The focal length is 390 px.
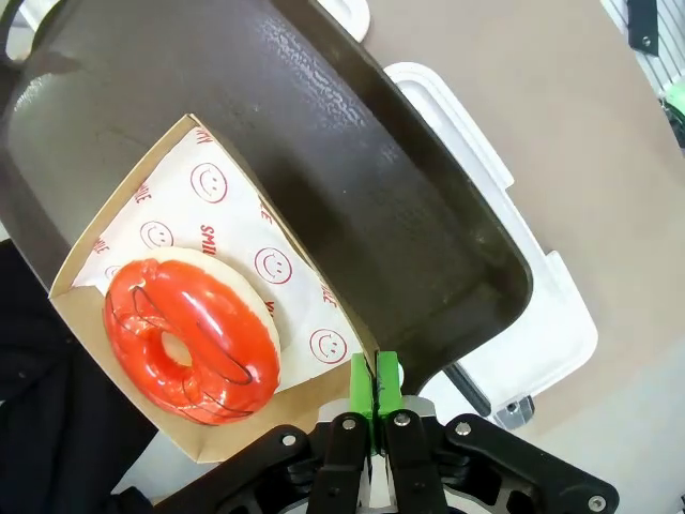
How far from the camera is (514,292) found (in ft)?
0.686

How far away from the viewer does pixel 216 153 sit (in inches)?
5.59

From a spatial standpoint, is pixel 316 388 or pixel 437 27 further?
pixel 437 27

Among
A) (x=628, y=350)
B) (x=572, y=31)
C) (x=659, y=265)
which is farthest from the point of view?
(x=628, y=350)

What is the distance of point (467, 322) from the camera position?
22.2 centimetres

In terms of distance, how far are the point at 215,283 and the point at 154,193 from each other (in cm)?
5.0

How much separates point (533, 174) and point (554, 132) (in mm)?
57

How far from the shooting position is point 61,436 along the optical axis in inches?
13.41

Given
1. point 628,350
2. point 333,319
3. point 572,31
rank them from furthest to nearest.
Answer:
point 628,350 → point 572,31 → point 333,319

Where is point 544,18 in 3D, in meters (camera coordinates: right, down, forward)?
(0.229, -0.276, 0.335)

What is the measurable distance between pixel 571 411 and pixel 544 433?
2.28 inches

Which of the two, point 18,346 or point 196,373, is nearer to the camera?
point 196,373

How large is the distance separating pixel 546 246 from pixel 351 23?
342mm

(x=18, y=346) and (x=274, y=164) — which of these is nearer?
(x=274, y=164)

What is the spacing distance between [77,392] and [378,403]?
1.498 ft

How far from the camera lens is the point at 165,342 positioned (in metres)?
0.156

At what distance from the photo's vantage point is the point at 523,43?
1.150 feet

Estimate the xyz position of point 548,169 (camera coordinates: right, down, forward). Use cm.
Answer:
(24.0, -10.8, 39.8)

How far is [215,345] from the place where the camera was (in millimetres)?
137

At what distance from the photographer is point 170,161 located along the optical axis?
0.144m

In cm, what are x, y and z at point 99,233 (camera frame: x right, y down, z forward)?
(-11.2, -1.3, 15.5)

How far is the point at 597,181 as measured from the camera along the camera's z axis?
39.3 cm

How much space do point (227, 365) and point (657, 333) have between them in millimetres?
623
